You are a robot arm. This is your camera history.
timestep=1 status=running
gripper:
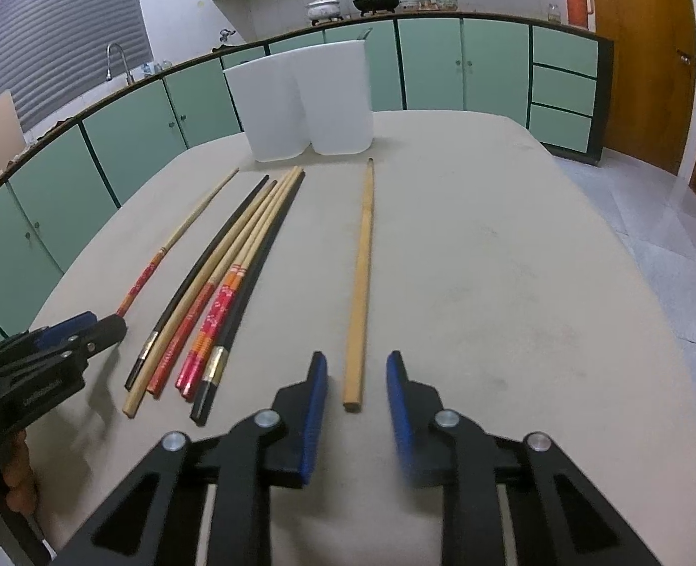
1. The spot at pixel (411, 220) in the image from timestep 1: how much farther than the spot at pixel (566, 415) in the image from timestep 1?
0.111 m.
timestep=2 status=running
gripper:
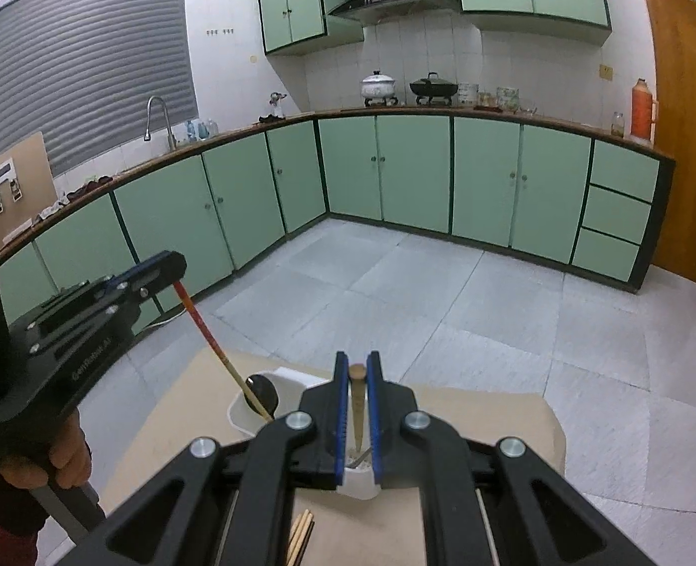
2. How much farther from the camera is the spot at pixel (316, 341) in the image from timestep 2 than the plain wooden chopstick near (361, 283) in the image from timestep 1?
1.076 m.
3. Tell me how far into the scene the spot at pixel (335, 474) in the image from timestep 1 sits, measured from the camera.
0.102 m.
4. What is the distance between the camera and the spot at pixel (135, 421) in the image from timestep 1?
0.126 m.
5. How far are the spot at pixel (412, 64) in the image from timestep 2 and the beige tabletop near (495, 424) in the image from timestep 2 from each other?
2.274 m.
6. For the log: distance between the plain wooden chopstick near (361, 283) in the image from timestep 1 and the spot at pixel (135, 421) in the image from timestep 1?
0.152 m.
